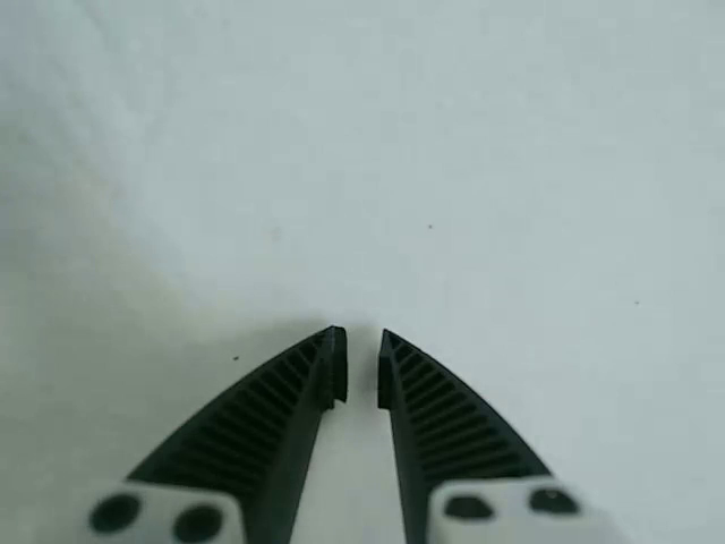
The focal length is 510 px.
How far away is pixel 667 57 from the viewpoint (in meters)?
0.125

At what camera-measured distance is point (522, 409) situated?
13.4 cm

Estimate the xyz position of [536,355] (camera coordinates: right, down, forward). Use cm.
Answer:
(4.1, 2.1, 13.2)

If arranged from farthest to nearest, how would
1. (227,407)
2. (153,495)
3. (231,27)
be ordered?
(231,27) → (227,407) → (153,495)

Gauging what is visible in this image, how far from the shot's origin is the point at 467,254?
0.419 feet

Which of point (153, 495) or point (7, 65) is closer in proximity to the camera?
point (153, 495)

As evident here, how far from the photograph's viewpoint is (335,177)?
12.4 cm

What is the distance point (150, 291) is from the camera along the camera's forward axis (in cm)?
12.4

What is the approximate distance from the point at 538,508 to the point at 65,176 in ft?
0.397

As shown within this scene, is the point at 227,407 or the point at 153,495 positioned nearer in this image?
the point at 153,495

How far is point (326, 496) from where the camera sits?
133 millimetres

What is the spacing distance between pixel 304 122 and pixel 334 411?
7.2 centimetres

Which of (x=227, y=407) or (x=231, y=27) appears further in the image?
(x=231, y=27)

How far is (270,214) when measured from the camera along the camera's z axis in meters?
0.124

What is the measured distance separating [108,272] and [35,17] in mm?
60

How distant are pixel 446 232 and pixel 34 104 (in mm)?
101

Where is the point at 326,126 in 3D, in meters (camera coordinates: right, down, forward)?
(-0.012, -0.035, 0.123)

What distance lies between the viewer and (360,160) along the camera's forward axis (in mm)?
124

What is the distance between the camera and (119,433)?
0.128 meters

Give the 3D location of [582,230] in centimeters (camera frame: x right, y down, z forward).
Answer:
(5.2, -1.1, 12.9)

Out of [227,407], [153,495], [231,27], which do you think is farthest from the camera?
[231,27]

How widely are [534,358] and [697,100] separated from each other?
2.98 inches

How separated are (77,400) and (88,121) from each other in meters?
0.067
